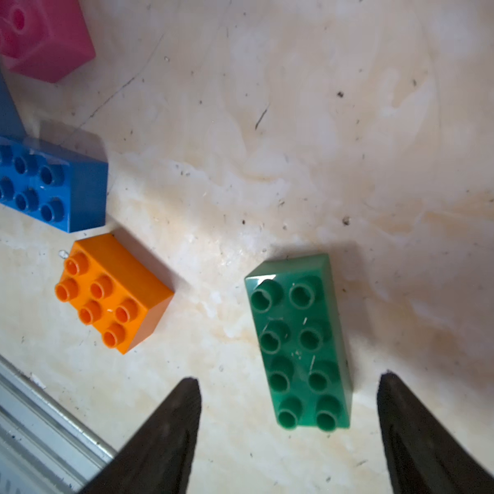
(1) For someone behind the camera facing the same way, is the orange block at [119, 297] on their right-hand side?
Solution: no
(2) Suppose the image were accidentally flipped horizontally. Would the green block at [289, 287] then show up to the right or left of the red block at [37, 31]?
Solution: left
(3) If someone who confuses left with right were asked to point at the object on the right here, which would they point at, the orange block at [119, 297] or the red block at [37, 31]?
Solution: the red block
